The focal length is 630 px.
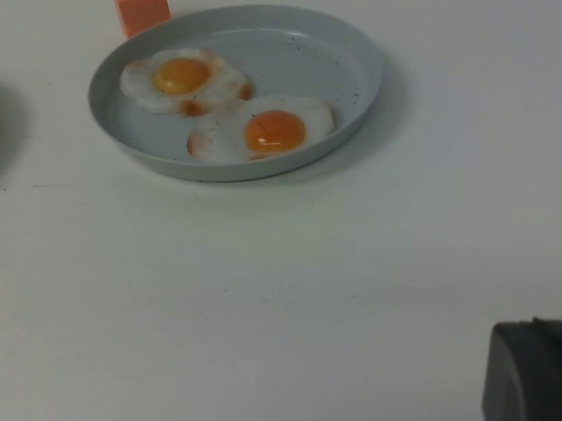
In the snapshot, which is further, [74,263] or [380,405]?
[74,263]

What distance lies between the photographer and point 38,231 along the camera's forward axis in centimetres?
33.9

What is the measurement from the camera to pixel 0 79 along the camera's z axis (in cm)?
45.8

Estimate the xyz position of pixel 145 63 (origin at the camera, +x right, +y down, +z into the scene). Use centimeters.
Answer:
(-9.3, -10.1, 43.7)

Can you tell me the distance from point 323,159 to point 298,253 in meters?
0.074

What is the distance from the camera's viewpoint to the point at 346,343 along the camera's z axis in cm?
27.2

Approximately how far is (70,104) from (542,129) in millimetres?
299

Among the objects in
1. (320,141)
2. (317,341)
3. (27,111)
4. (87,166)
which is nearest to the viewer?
(317,341)

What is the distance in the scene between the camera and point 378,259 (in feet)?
1.000

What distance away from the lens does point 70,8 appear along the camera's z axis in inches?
20.98

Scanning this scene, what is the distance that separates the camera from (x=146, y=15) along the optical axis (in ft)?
1.558

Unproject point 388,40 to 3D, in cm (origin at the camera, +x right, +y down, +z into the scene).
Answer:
(7.7, -12.2, 45.6)

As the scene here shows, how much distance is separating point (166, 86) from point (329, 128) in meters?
0.118

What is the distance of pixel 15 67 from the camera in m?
0.470

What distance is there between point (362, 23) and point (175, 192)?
21.7 centimetres

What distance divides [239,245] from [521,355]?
23.0 cm

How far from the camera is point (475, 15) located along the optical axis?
1.545 feet

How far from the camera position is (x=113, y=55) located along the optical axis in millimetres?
428

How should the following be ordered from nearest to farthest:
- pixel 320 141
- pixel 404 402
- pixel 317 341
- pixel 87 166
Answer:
pixel 404 402 → pixel 317 341 → pixel 320 141 → pixel 87 166

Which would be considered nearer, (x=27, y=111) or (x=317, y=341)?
(x=317, y=341)

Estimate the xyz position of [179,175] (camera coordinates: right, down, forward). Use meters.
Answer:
(-0.057, -0.020, 0.356)

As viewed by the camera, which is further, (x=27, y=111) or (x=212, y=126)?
(x=27, y=111)

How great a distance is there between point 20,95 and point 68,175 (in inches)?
4.22
